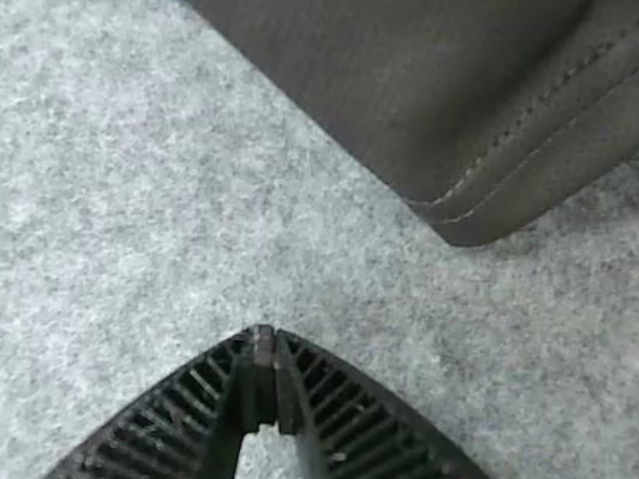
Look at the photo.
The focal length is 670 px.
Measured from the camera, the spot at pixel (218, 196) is 13.8cm away.
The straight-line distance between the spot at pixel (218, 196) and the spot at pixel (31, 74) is 5.1cm.
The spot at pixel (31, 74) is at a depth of 14.6cm.
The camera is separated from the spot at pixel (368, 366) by 13.2cm.
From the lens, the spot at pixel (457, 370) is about 13.0cm away.
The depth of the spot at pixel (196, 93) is 14.1cm.
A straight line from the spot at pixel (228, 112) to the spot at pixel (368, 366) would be 5.9cm long.
